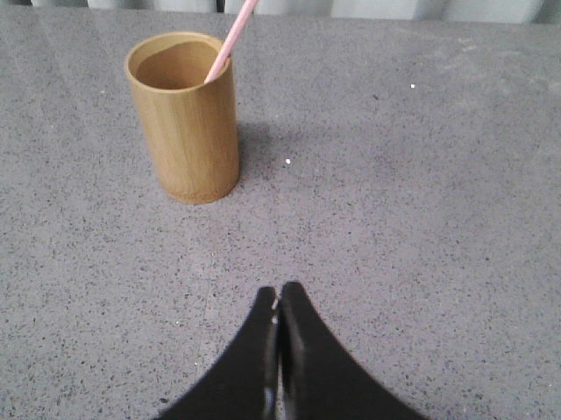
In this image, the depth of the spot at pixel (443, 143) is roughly 470 mm.
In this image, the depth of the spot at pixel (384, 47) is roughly 591 mm.
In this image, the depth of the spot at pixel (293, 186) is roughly 423 mm.
